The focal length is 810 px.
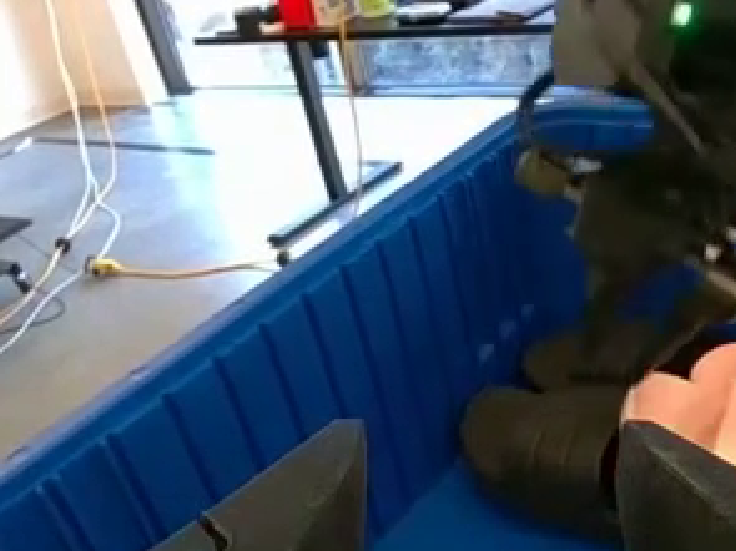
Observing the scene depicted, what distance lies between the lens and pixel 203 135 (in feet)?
15.11

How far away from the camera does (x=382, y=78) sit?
164.75 inches

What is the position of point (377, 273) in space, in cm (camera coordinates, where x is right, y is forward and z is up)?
(0.6, 46.9, 0.1)

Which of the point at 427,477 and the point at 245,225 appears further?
the point at 245,225

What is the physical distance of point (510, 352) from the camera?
580 mm

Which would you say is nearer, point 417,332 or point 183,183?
point 417,332

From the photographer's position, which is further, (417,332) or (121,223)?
(121,223)

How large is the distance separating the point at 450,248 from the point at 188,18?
16.520 ft

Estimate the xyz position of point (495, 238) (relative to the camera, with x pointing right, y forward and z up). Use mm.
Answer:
(87, 549, 25)

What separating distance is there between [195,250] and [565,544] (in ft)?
9.47

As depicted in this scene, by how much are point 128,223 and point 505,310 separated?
130.60 inches

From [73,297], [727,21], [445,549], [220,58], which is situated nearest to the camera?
[727,21]

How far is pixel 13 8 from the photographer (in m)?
5.04

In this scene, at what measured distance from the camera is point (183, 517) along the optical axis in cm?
39.3

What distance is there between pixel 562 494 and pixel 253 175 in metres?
3.51

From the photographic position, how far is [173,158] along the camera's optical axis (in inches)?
171.20

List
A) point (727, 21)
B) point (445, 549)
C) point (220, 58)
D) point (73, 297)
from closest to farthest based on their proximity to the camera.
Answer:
1. point (727, 21)
2. point (445, 549)
3. point (73, 297)
4. point (220, 58)

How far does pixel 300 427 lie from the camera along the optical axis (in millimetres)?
441

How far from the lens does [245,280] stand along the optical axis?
2905 mm

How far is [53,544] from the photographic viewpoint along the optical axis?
0.35 meters

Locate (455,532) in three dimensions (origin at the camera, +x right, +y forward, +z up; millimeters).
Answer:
(55, 499, -163)

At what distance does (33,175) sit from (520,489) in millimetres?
4512

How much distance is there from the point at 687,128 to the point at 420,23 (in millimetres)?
1956
